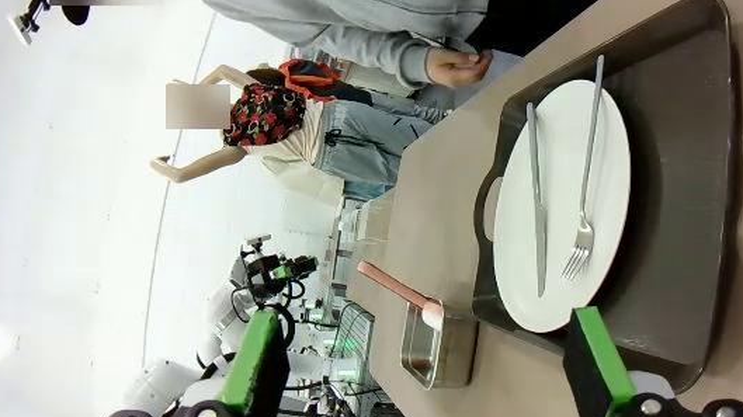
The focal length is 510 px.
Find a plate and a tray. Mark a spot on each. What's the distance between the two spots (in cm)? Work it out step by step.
Plate: pixel (565, 113), depth ≈ 52.2 cm
Tray: pixel (670, 68), depth ≈ 38.9 cm
Difference in the image plane ≈ 6.5 cm
Depth difference = 52.2 - 38.9 = 13.3 cm
Straight-line distance = sqrt(difference in the image plane^2 + depth difference^2) = sqrt(6.5^2 + 13.3^2) = 14.8 cm
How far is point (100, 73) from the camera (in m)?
3.622
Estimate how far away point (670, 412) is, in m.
0.103
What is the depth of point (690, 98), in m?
0.362
